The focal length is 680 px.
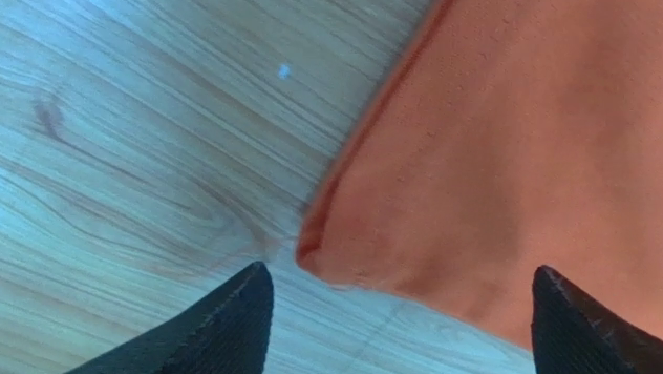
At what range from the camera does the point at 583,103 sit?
0.469 feet

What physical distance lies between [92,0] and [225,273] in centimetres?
6.5

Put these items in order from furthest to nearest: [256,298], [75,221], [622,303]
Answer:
[622,303] > [75,221] > [256,298]

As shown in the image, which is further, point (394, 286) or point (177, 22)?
point (394, 286)

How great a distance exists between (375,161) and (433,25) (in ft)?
0.103

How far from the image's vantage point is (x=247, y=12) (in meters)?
0.130

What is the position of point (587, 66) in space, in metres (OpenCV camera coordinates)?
(0.054, -0.025, 0.139)

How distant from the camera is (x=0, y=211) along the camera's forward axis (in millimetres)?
149

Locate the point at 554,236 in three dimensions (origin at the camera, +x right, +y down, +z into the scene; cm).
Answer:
(5.4, 1.2, 16.0)

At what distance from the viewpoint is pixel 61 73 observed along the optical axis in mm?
135

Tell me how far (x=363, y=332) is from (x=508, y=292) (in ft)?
0.124

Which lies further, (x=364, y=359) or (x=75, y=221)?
(x=364, y=359)

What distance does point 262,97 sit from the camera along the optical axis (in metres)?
0.139

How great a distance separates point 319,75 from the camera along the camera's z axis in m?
0.137

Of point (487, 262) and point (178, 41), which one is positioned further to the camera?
point (487, 262)

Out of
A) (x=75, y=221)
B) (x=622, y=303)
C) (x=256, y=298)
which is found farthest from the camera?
(x=622, y=303)

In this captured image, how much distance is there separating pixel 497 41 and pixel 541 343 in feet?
0.198

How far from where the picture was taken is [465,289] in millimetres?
166

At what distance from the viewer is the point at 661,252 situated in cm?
16.4

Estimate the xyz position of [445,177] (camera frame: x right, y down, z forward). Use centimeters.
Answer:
(2.6, -0.2, 15.0)

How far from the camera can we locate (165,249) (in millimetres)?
155

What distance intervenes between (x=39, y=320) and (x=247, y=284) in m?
0.062
